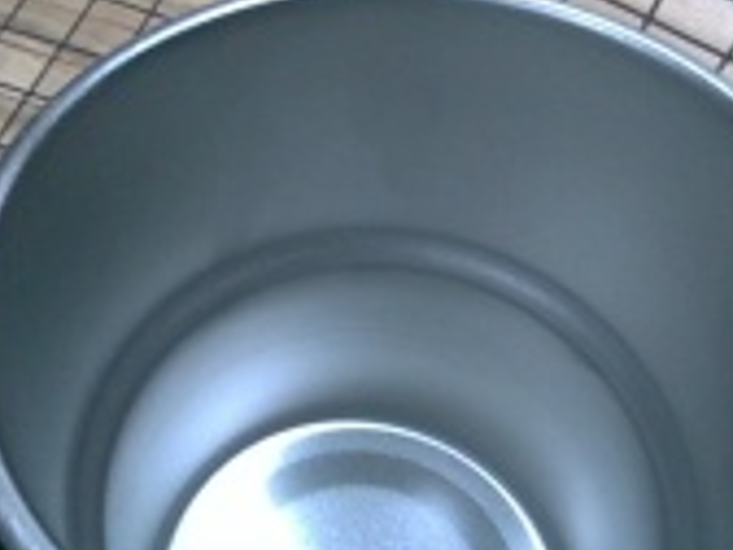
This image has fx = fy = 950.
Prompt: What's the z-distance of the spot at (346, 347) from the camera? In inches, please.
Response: 4.8 inches

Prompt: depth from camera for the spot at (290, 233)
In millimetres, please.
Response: 107 millimetres

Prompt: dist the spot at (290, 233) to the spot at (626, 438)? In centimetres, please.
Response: 4.5 centimetres

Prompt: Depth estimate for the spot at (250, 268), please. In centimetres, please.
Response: 10.8 centimetres

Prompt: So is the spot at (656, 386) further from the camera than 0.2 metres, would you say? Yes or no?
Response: no

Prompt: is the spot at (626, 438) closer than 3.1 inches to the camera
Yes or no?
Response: no

